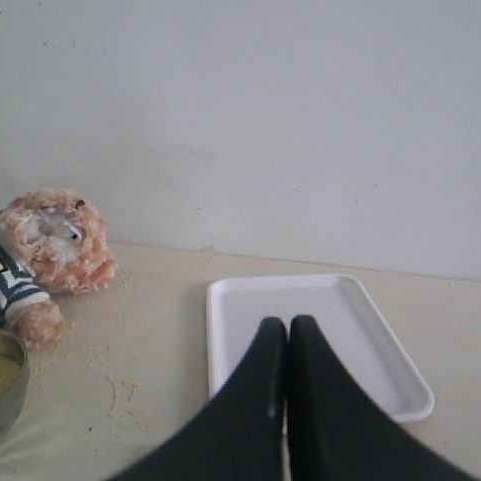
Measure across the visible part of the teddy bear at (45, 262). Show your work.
Actual size ≈ 17.7 cm
Endpoints: (45, 189), (45, 346)
Apparent size = 346 − 189 = 157 px
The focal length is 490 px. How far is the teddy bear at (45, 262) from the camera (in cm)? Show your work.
Depth = focal length × actual size / apparent size = 490 × 17.7 / 157 = 55.2 cm
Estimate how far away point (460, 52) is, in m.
0.568
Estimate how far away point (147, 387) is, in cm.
45.5
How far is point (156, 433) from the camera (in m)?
0.405
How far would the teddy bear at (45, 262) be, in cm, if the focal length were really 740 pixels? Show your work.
Depth = focal length × actual size / apparent size = 740 × 17.7 / 157 = 83.4 cm
